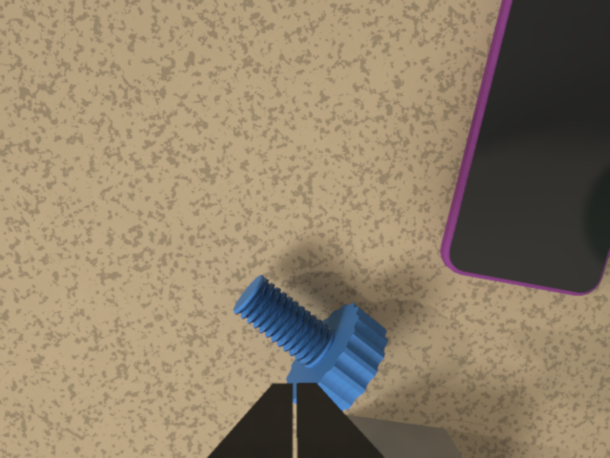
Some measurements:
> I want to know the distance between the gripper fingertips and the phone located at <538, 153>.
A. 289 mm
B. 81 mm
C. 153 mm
C
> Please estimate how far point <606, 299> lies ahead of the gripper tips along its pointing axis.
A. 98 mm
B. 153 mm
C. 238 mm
A
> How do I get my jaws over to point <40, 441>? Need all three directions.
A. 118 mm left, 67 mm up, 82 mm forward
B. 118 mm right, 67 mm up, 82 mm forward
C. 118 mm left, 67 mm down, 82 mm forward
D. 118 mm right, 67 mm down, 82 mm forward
C
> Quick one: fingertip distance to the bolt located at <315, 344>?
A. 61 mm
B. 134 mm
A
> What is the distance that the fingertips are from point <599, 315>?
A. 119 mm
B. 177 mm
B
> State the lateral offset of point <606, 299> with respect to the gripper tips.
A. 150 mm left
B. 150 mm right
B
